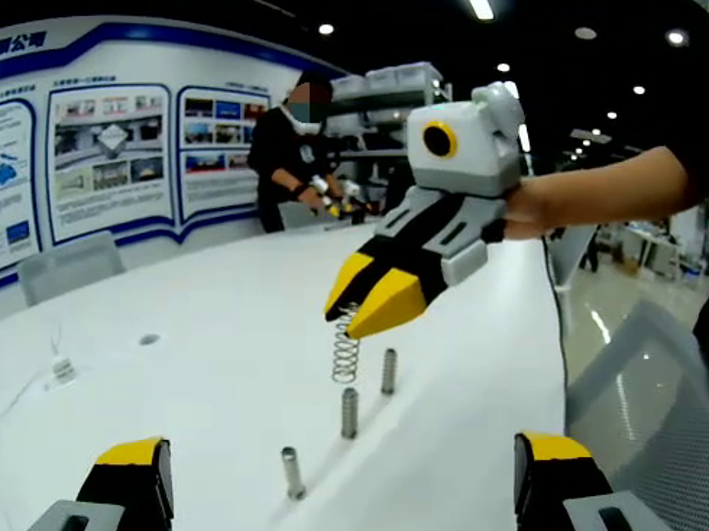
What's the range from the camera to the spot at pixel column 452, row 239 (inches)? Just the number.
7.4
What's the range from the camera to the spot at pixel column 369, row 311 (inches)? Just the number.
6.6
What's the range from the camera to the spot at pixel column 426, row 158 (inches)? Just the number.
8.3
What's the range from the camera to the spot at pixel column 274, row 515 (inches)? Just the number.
6.9
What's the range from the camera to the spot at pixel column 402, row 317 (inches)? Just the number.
6.9
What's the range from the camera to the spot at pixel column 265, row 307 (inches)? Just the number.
22.7
